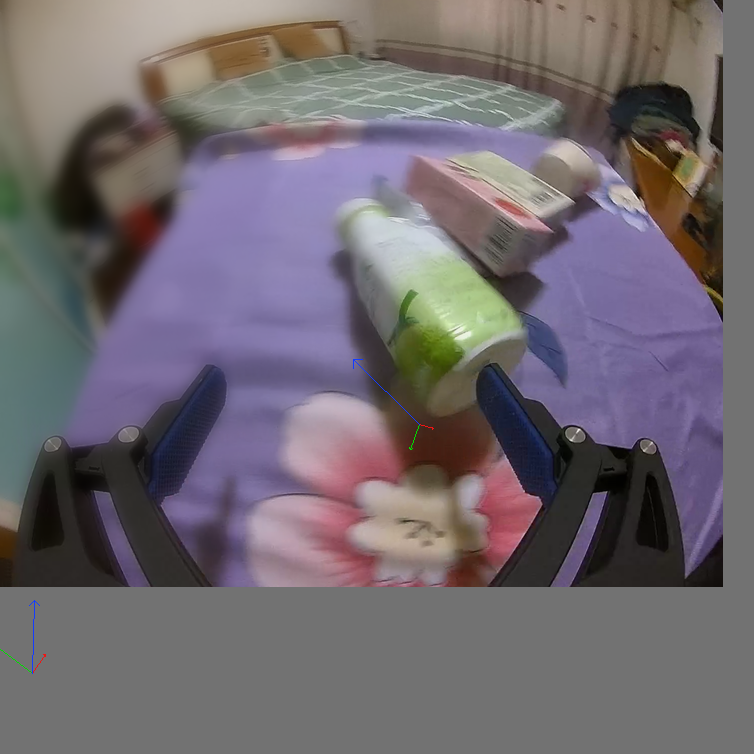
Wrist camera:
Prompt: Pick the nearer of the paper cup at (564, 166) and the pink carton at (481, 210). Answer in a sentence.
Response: Measured from the camera, the closer of the paper cup at (564, 166) and the pink carton at (481, 210) is the pink carton.

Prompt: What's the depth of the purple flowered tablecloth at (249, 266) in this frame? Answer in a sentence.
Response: Relative to the camera, the purple flowered tablecloth at (249, 266) sits at a depth of 8.8 in.

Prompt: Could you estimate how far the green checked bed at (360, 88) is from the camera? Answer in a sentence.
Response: The distance between the lens and the green checked bed at (360, 88) is 54.5 in.

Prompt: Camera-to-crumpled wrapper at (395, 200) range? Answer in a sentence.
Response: From where the picture was taken, the crumpled wrapper at (395, 200) is about 8.8 in away.

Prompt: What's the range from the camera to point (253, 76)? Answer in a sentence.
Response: The camera is separated from point (253, 76) by 60.9 in.

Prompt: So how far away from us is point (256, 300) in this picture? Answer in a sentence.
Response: Point (256, 300) lies at roughly 7.9 in from the camera.

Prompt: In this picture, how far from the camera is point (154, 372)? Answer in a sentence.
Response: Point (154, 372) has a depth from the camera of 6.3 in.

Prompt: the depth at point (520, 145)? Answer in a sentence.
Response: The range from the camera to point (520, 145) is 13.9 in.

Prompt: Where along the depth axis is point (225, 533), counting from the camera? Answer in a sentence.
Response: From the lens, point (225, 533) is about 4.0 in away.

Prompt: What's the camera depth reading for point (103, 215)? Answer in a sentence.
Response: Along the camera's viewing axis, point (103, 215) is 50.2 in out.

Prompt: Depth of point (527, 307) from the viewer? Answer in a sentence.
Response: In camera coordinates, point (527, 307) has a depth of 7.5 in.

